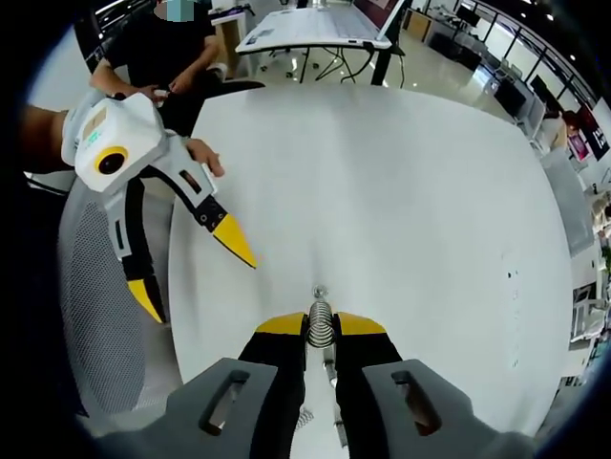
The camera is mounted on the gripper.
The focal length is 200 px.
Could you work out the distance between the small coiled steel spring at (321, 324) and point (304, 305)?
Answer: Approximately 13.2 cm.
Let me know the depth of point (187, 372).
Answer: Approximately 18.4 cm.
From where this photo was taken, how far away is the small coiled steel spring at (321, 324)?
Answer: Approximately 10.6 cm.
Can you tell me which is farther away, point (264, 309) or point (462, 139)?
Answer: Point (462, 139).
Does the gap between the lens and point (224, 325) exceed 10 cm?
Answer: Yep.
